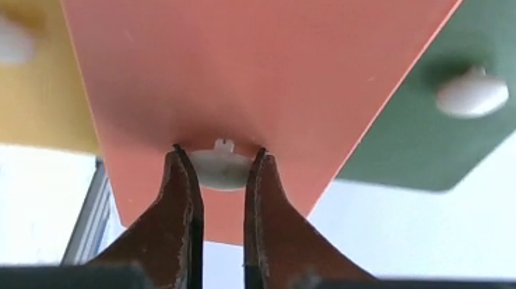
how wide would u say the white knob at 473,94 is approx. 0.019 m
Give me the range from the camera to the white knob at 473,94. approx. 0.159 m
